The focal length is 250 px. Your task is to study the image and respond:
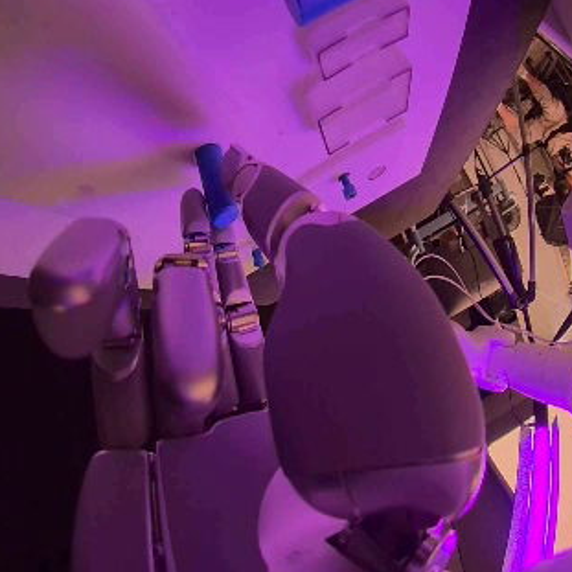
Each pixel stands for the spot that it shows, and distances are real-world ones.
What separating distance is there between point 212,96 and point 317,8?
70mm

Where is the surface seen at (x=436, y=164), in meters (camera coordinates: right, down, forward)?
(0.242, -0.151, 0.332)

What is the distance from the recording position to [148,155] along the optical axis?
12.3 cm

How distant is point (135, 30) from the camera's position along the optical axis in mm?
65

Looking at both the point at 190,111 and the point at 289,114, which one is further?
the point at 289,114

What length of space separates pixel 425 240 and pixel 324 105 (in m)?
1.56

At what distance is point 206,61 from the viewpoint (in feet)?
0.30

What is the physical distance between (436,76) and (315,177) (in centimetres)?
13.2

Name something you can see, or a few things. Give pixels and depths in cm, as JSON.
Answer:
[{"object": "small blue peg", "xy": [214, 179], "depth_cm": 12.5}]

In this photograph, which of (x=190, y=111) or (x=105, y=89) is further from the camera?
(x=190, y=111)

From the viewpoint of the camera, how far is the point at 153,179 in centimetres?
14.2

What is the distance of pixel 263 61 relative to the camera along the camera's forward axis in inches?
4.14

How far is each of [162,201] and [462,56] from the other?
0.26 m

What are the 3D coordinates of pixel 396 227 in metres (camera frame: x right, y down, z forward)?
(0.286, -0.119, 0.595)

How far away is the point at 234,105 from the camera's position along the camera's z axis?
0.12 m

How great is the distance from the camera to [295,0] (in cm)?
5.8

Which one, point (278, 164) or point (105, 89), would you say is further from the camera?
point (278, 164)

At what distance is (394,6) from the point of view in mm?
87
